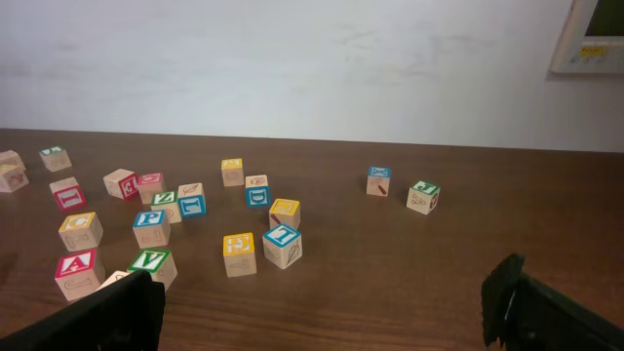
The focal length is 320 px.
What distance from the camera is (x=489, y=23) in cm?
52.1

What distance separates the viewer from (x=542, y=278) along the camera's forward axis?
330mm

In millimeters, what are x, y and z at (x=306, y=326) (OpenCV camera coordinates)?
(-2, 136, 282)

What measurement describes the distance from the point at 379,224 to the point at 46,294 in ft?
1.218

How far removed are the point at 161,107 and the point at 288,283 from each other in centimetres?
51.0

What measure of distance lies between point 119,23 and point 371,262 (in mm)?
618

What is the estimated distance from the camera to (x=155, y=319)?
0.296ft

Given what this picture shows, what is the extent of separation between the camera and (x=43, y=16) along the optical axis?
1.959ft

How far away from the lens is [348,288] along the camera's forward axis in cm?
32.0

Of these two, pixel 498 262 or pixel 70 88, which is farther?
pixel 70 88

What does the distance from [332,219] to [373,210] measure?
63 mm

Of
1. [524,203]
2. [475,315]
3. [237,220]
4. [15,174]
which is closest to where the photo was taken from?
[475,315]

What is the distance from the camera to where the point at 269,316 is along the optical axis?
0.291m

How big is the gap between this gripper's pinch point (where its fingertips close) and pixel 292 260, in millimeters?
262

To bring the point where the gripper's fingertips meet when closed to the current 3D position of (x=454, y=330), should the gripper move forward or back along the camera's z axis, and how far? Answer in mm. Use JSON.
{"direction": "forward", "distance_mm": 183}

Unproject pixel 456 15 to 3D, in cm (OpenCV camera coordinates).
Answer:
(24.5, -26.4, 52.1)

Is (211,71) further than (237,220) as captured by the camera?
Yes

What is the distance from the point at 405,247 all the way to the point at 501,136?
15.34 inches

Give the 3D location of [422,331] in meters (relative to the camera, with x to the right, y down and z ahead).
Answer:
(0.100, 0.138, 0.277)

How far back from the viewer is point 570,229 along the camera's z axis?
0.401 m

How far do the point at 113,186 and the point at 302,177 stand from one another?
0.281m

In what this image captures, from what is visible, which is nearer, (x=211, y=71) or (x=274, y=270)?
(x=274, y=270)

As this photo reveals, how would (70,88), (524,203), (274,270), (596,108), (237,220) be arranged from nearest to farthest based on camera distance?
(274,270)
(237,220)
(524,203)
(596,108)
(70,88)

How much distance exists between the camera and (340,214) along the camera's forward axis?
0.432m

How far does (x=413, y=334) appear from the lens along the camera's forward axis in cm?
27.4

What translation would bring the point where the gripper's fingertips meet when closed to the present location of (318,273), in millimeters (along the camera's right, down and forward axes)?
(10, 71, 243)

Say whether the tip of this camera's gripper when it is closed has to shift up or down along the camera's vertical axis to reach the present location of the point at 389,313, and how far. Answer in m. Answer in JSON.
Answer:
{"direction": "down", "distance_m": 0.095}
